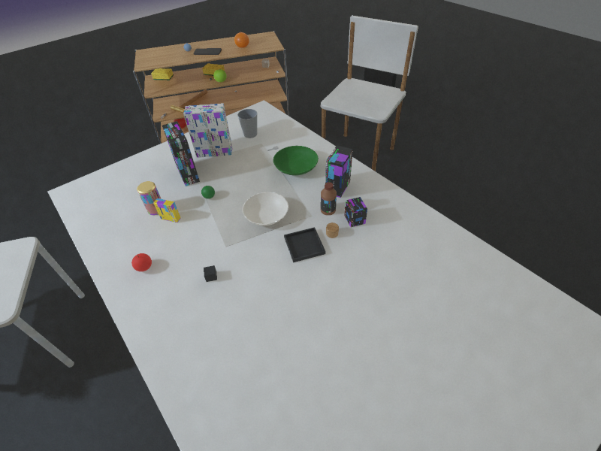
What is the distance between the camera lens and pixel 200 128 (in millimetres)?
1544

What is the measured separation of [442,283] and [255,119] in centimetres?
107.2

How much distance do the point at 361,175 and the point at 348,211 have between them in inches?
10.93

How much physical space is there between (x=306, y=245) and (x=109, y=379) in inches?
44.67

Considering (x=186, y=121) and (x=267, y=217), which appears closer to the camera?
(x=267, y=217)

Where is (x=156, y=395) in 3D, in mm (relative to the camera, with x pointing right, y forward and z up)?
(-376, 958, -442)

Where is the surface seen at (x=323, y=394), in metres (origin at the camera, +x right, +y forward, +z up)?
(0.059, 0.945, -0.434)

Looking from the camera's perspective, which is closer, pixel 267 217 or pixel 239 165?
pixel 267 217

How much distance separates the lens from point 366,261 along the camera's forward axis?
1.228 metres

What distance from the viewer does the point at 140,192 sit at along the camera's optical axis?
1322 mm

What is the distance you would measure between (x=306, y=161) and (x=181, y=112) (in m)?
1.092

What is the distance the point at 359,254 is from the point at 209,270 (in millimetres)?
501

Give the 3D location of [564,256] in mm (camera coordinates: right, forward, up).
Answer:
(1450, 2016, -171)

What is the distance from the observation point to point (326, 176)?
139.4 cm

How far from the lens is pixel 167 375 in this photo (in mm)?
992

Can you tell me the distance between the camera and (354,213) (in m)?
1.282

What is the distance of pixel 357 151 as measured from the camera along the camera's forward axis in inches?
107.42

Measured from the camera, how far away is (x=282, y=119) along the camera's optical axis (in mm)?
1845

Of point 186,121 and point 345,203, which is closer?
point 345,203

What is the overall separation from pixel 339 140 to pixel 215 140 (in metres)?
1.440

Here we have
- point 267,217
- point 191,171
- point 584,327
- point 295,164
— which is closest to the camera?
point 584,327

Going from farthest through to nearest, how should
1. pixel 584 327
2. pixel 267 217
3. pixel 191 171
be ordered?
pixel 191 171
pixel 267 217
pixel 584 327

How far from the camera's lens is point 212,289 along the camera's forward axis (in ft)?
3.847
